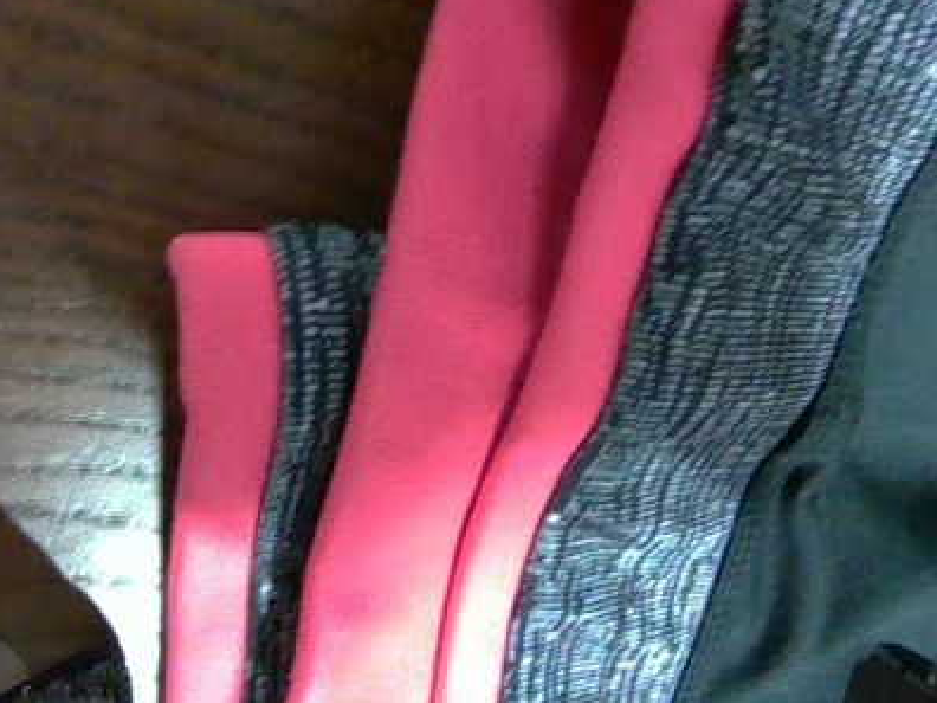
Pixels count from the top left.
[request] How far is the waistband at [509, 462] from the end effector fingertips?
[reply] 33 mm
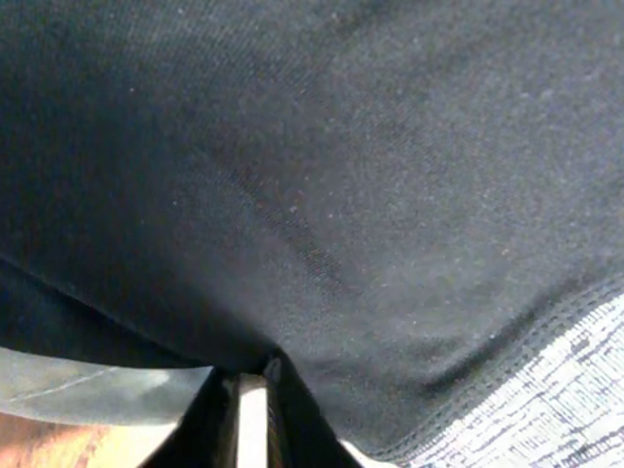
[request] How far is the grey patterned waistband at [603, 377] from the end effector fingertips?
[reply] 73 mm
